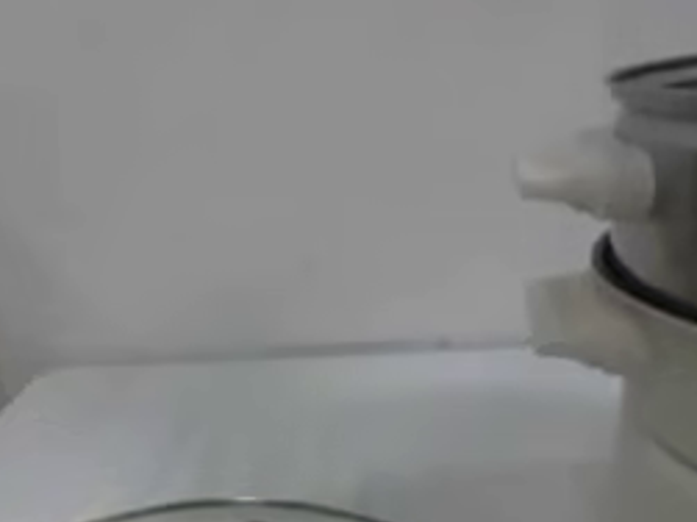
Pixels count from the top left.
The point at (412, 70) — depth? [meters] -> 0.683 m
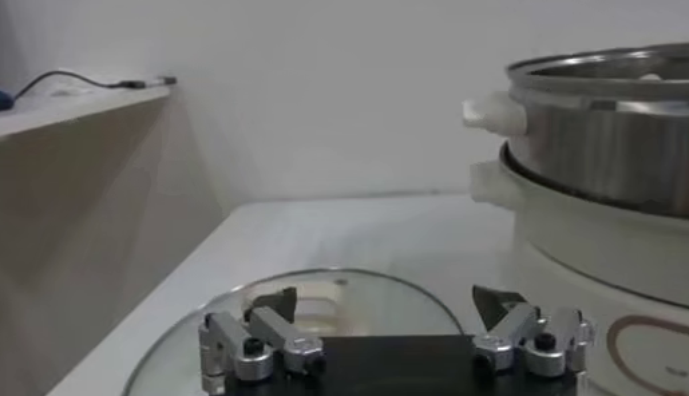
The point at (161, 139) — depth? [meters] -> 0.764 m
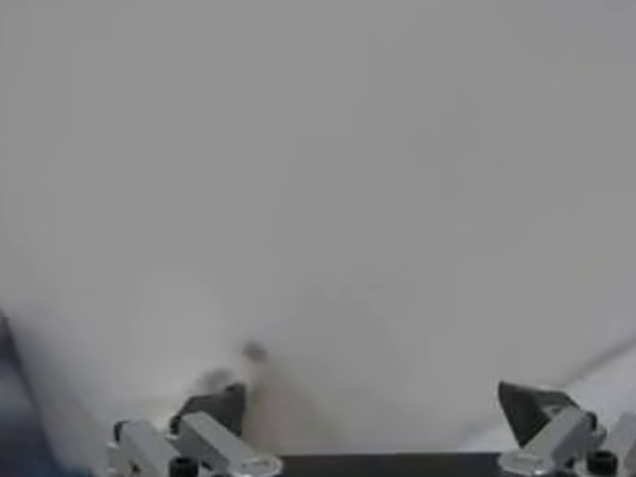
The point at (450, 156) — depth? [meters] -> 0.649 m
